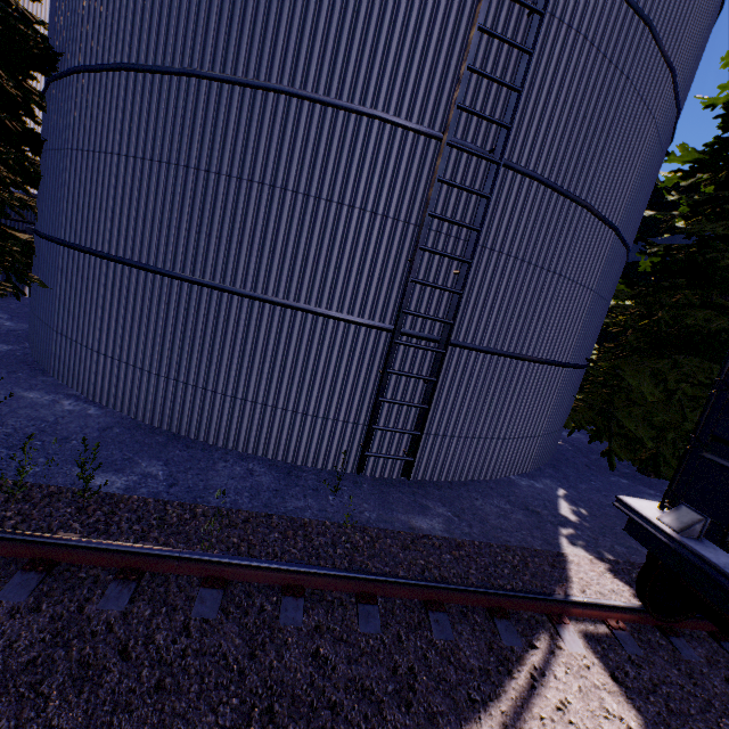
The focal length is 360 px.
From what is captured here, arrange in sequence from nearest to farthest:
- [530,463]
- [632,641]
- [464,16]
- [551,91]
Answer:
[632,641] < [464,16] < [551,91] < [530,463]

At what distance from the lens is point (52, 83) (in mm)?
7391

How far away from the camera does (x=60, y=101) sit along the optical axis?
714cm

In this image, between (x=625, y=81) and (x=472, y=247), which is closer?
(x=472, y=247)

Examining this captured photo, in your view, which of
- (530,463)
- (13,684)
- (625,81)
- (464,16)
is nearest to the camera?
(13,684)

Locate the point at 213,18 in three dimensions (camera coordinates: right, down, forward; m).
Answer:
(-2.27, -5.21, 5.49)

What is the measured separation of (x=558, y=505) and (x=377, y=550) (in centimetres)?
492

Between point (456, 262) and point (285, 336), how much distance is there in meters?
3.20

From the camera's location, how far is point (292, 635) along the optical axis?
3328mm

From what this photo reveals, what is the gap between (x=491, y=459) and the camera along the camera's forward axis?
26.0ft

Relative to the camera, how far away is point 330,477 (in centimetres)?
649

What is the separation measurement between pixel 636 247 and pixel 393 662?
20.1m

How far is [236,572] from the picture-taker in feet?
12.2

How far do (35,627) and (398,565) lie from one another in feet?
11.3

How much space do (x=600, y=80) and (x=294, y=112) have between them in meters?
5.34

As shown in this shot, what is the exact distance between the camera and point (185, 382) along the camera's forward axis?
651 centimetres

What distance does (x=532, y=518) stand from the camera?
22.4 ft

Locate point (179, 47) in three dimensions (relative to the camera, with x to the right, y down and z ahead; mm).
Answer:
(-2886, -4947, 5684)

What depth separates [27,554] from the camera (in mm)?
3385

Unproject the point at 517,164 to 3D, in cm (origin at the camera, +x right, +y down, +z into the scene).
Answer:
(258, -337, 614)

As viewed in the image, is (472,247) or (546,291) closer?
(472,247)

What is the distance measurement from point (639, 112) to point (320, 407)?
8382mm
